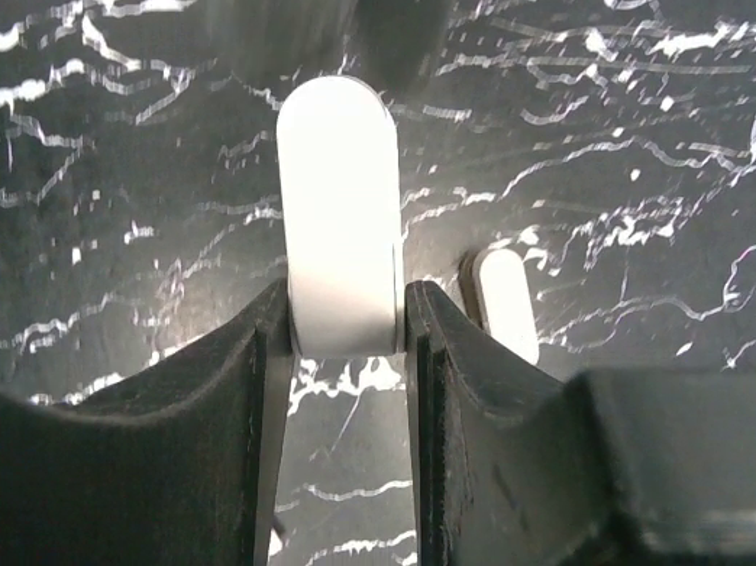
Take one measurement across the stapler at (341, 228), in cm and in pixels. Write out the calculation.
True span ~ 6.0 cm
Endpoints: (333, 77), (348, 357)
Span in the image = sqrt((348 - 333)**2 + (357 - 77)**2) = 280 px
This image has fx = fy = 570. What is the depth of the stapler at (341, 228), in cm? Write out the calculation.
Depth = focal length * true span / span in the image = 570 * 6.0 / 280 = 12.2 cm
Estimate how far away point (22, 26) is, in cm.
31.8
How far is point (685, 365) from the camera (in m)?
0.319
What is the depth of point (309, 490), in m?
0.298
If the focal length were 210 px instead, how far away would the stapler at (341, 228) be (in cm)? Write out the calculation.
Depth = focal length * true span / span in the image = 210 * 6.0 / 280 = 4.5 cm
